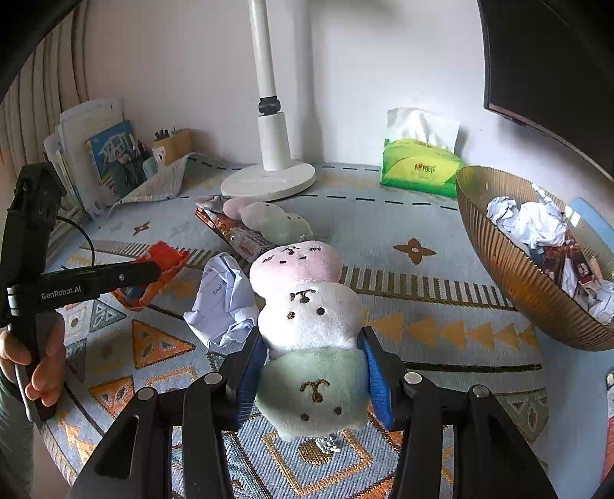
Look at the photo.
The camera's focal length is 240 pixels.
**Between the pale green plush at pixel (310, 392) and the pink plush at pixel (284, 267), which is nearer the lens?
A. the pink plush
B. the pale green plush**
B. the pale green plush

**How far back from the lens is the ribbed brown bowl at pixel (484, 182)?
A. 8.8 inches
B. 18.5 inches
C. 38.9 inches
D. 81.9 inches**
A. 8.8 inches

